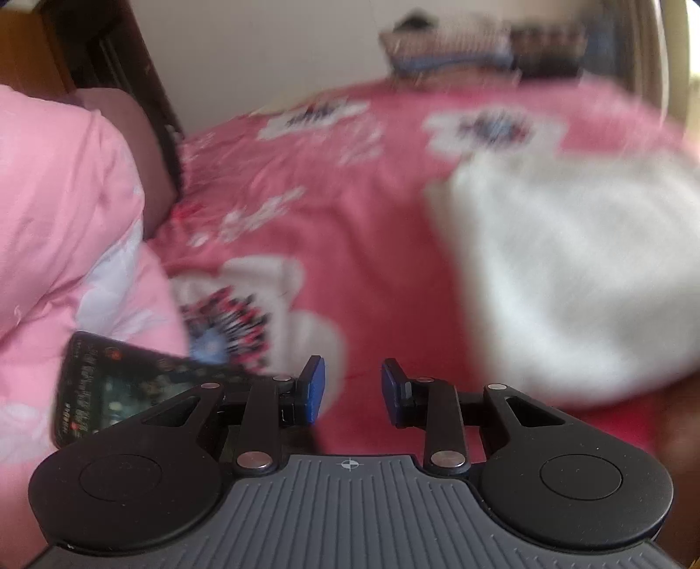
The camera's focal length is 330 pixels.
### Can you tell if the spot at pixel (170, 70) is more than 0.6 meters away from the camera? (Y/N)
Y

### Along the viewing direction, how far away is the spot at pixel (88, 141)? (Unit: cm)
12.4 centimeters

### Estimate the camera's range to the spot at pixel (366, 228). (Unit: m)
0.312 meters

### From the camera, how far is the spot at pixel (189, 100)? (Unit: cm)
147.9 centimeters

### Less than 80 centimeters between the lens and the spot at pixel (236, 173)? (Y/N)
Y

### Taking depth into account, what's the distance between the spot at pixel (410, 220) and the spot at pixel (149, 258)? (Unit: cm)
24.4 centimeters

